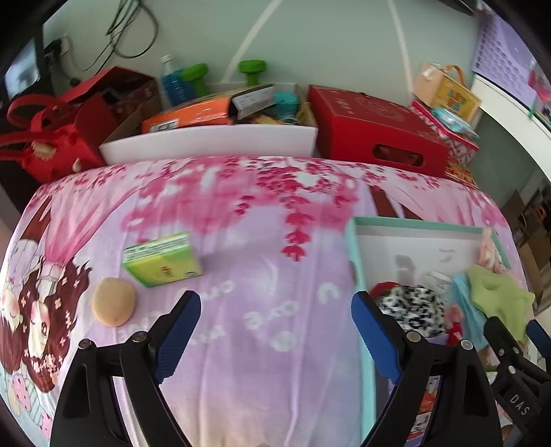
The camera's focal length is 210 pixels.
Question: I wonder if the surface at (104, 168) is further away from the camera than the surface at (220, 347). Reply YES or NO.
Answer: YES

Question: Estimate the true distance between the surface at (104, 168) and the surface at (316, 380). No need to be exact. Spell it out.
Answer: four hundred sixty-two millimetres

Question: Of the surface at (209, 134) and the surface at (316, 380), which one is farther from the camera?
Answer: the surface at (209, 134)

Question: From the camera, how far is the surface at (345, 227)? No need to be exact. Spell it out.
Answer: two hundred thirty-five millimetres

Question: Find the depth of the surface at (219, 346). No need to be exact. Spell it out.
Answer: one hundred fifty-six millimetres

